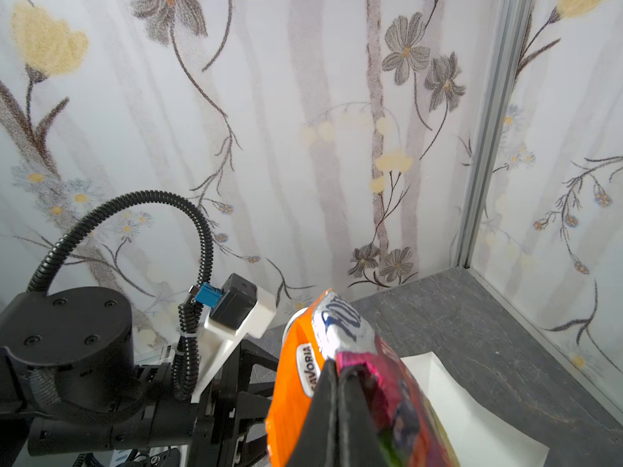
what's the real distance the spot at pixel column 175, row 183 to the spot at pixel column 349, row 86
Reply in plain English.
In the real scene, the spot at pixel column 175, row 183 and the spot at pixel column 349, row 86 are separated by 34.7 cm, point to point.

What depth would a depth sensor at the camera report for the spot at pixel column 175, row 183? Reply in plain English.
The spot at pixel column 175, row 183 sits 48.9 cm from the camera.

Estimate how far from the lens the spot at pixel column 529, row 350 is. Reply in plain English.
Looking through the camera, the spot at pixel column 529, row 350 is about 51.1 cm away.

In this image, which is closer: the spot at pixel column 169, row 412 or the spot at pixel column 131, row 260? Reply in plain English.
From the camera's viewpoint, the closer of the spot at pixel column 169, row 412 and the spot at pixel column 131, row 260 is the spot at pixel column 169, row 412.

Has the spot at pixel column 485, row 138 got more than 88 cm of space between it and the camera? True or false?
false

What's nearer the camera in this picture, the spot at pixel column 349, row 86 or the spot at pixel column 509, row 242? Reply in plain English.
Between the spot at pixel column 349, row 86 and the spot at pixel column 509, row 242, the lens is nearest to the spot at pixel column 349, row 86.

